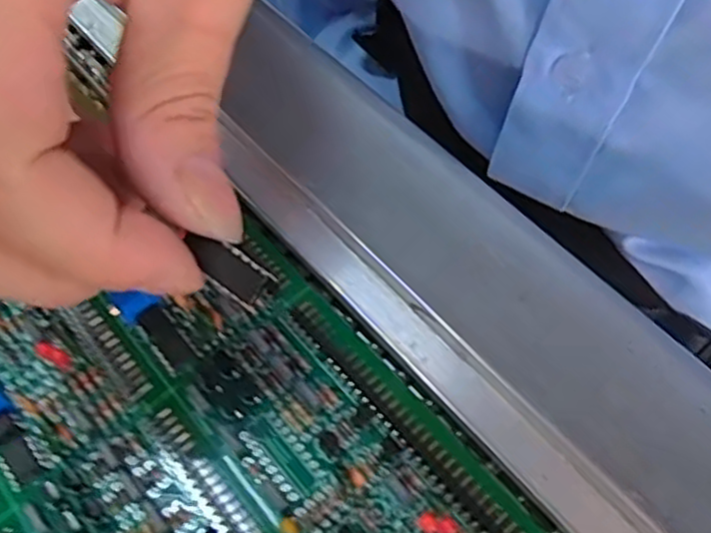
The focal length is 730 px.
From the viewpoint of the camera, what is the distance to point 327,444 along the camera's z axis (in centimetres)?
16.0

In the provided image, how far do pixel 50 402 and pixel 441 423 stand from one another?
0.296 ft

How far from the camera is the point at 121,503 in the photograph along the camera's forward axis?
0.510ft

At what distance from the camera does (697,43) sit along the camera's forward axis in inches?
6.68

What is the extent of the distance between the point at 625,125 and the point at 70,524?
16.7 cm

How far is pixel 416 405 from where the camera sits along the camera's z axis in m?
0.17

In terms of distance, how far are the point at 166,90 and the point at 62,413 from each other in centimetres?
8.1

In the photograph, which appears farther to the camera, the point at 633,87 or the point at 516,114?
the point at 516,114

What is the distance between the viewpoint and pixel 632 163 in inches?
8.03

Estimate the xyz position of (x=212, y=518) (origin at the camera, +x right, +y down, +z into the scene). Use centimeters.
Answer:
(-3.0, 5.4, 15.4)

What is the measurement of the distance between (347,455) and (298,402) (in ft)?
0.05

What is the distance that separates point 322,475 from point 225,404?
0.03 meters

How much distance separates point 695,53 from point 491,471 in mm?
108

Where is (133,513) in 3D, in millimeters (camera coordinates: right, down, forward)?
(-47, 53, 154)

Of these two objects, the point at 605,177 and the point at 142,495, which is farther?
the point at 605,177

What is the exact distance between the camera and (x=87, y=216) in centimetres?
11.4

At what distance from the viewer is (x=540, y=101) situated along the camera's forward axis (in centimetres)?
20.6

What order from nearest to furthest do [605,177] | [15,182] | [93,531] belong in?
1. [15,182]
2. [93,531]
3. [605,177]

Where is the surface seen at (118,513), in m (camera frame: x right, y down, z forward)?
(-0.051, 0.053, 0.154)

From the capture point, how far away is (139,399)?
0.17 metres

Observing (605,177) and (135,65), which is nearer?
(135,65)

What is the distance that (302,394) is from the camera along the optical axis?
166 mm

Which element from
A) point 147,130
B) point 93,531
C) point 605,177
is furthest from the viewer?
point 605,177
